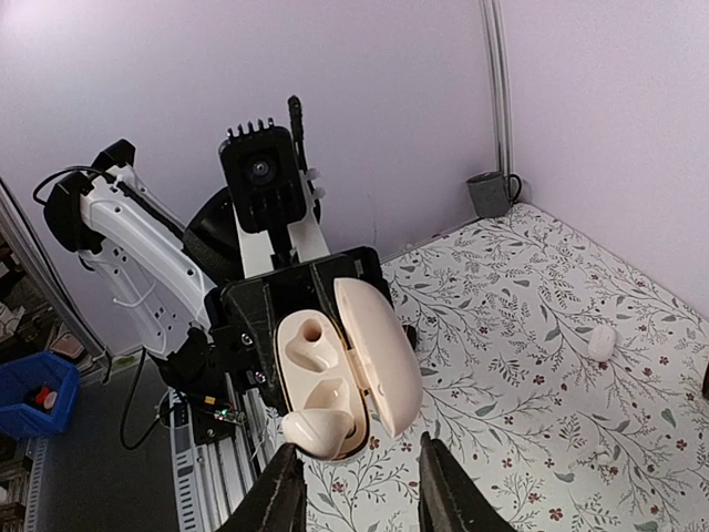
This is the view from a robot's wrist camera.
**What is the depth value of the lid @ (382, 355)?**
10.1 cm.

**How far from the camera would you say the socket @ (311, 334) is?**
12.7 cm.

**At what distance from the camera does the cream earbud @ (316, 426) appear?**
9.1 cm.

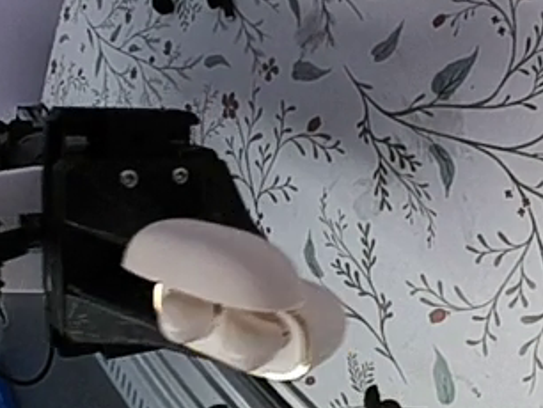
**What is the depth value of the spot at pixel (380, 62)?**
31.5 cm.

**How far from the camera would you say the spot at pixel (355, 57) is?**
32.7 cm.

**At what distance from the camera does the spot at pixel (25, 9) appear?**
68.7 cm.

